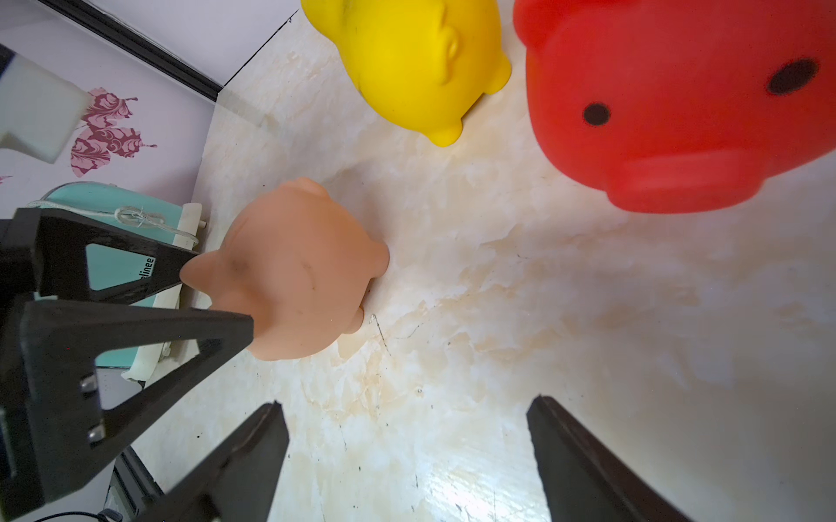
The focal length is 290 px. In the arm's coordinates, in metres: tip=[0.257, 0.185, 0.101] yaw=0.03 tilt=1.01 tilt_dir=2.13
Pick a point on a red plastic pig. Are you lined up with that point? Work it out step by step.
Red plastic pig: at (679, 113)
Spot straight below the gripper: (514, 399)
Gap right in the picture: about 0.085 m
Gap up in the picture: about 0.077 m
Picture right, in the arm's axes = (cos(yaw), sin(yaw)) = (cos(0.03), sin(0.03)) = (1.000, 0.030)
Picture up, in the arm's axes = (-sin(yaw), cos(yaw)) = (-0.030, 1.000)
Move = gap right * picture right + gap up * picture up = 0.085 * (1.000, 0.030) + 0.077 * (-0.030, 1.000) = (0.083, 0.080) m
Target = tip + move = (0.257, 0.185) + (0.083, 0.080) = (0.340, 0.265) m
Distance to move = sqrt(0.083^2 + 0.080^2) = 0.115 m
Lined up (within 0.02 m)? 0.115 >= 0.02, so no
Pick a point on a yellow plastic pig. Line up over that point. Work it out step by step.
Yellow plastic pig: at (407, 58)
Spot straight below the gripper: (514, 399)
Gap right in the picture: about -0.008 m
Gap up in the picture: about 0.165 m
Picture right, in the arm's axes = (cos(yaw), sin(yaw)) = (cos(0.03), sin(0.03)) = (1.000, 0.030)
Picture up, in the arm's axes = (-sin(yaw), cos(yaw)) = (-0.030, 1.000)
Move = gap right * picture right + gap up * picture up = -0.008 * (1.000, 0.030) + 0.165 * (-0.030, 1.000) = (-0.013, 0.165) m
Target = tip + move = (0.257, 0.185) + (-0.013, 0.165) = (0.244, 0.350) m
Distance to move = sqrt((-0.013)^2 + 0.165^2) = 0.166 m
Already lined up (within 0.02 m)? 0.166 >= 0.02, so no
